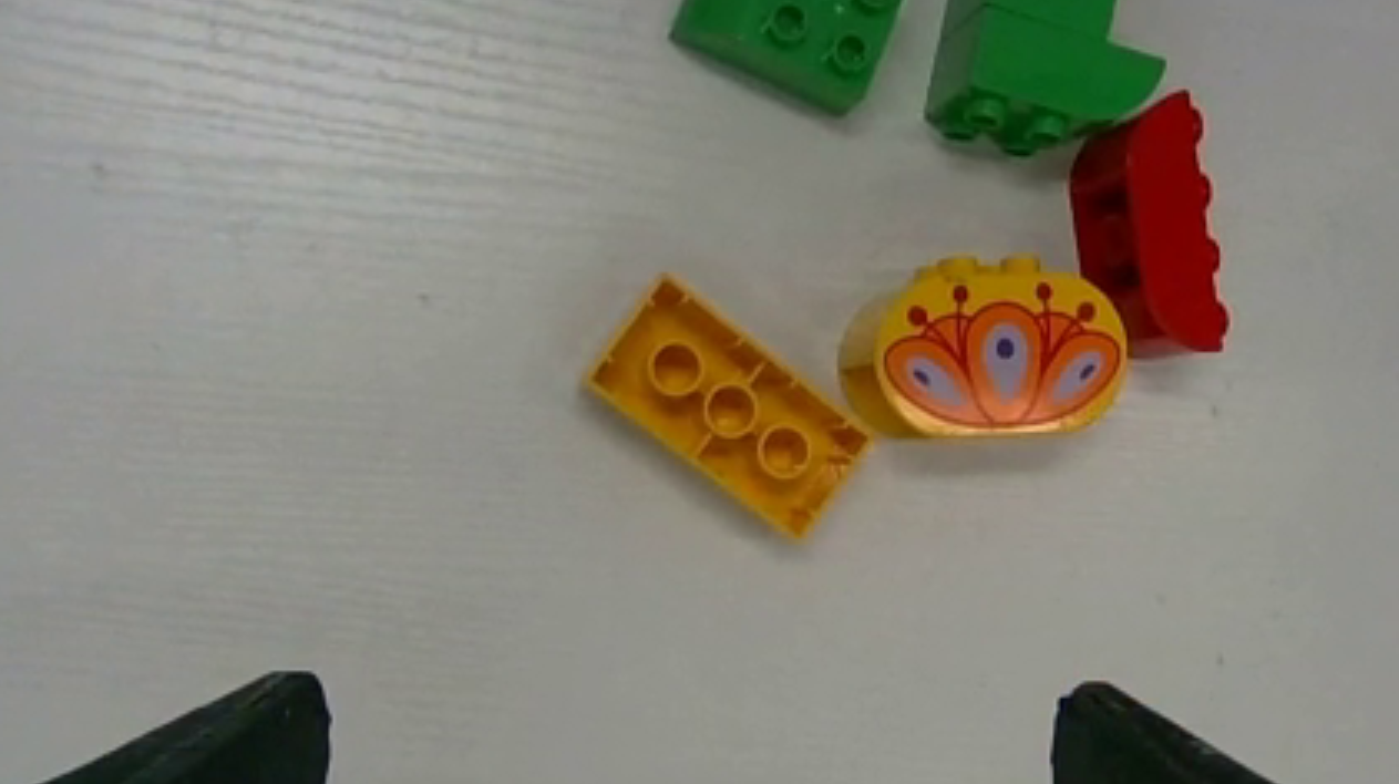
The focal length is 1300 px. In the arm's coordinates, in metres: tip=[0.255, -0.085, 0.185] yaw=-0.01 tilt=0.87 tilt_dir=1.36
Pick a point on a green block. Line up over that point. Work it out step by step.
Green block: at (789, 4)
Spot straight below the gripper: (547, 603)
Error right in the picture ≈ 0.053 m
Error up in the picture ≈ 0.138 m
Picture right, in the arm's axes = (cos(yaw), sin(yaw)) = (cos(-0.01), sin(-0.01)) = (1.000, -0.010)
Picture up, in the arm's axes = (-sin(yaw), cos(yaw)) = (0.010, 1.000)
Move = error right × picture right + error up × picture up = 0.053 × (1.000, -0.010) + 0.138 × (0.010, 1.000) = (0.054, 0.137) m
Target = tip + move = (0.255, -0.085) + (0.054, 0.137) = (0.309, 0.052) m
Distance to move = √(0.054² + 0.137²) = 0.147 m
Lined up already (within 0.02 m)? 0.147 ≥ 0.02, so no
